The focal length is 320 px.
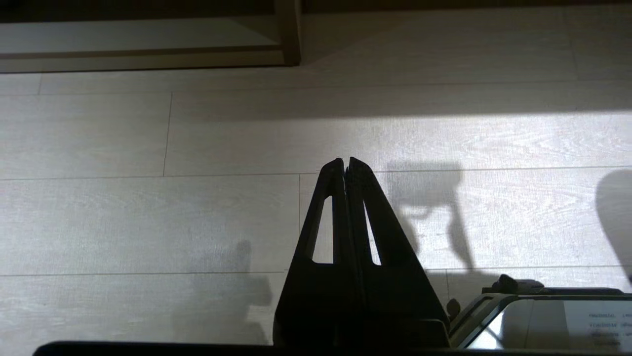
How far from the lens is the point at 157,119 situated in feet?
2.315

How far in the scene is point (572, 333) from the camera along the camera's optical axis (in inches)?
14.19

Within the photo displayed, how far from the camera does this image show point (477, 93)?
0.691 metres

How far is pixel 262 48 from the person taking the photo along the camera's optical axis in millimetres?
663

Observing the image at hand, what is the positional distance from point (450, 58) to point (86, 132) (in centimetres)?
82.1

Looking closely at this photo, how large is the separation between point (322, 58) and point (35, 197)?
0.684 metres

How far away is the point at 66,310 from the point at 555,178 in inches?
39.56

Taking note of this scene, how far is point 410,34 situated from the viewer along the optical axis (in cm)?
72.6

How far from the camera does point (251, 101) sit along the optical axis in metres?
0.707

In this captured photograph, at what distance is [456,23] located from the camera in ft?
2.386

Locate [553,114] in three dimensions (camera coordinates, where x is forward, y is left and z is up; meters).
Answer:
(0.674, -0.501, 0.138)

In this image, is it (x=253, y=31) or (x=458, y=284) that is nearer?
(x=458, y=284)

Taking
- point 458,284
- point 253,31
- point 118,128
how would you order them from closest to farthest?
point 458,284
point 253,31
point 118,128

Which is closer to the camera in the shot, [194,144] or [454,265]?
[454,265]

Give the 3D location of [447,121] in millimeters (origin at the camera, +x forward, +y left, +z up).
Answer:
(680, -277, 124)

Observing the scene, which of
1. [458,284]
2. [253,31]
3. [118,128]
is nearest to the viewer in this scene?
[458,284]

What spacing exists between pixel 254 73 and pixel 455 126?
452mm

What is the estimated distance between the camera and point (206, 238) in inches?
25.30

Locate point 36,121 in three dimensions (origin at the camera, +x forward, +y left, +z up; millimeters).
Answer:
(714, 625, 131)

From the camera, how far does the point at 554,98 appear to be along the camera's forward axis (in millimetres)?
681

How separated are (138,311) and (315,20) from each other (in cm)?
72.1

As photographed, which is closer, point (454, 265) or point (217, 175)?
point (454, 265)

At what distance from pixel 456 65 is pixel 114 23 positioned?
738mm
